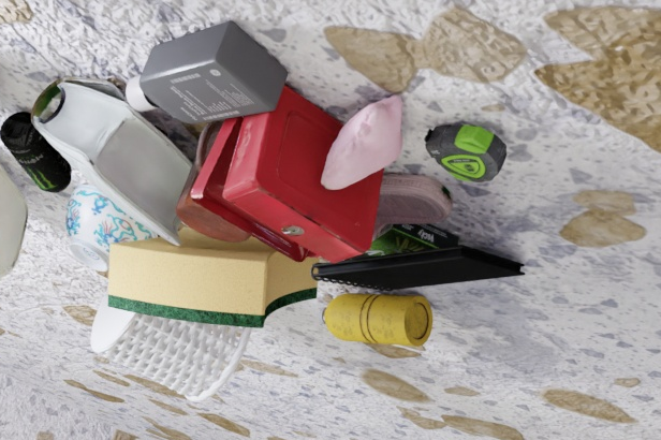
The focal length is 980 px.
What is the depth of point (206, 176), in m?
1.014
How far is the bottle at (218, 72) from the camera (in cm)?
95.2
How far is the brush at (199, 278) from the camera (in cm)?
121.5
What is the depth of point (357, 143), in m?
0.891
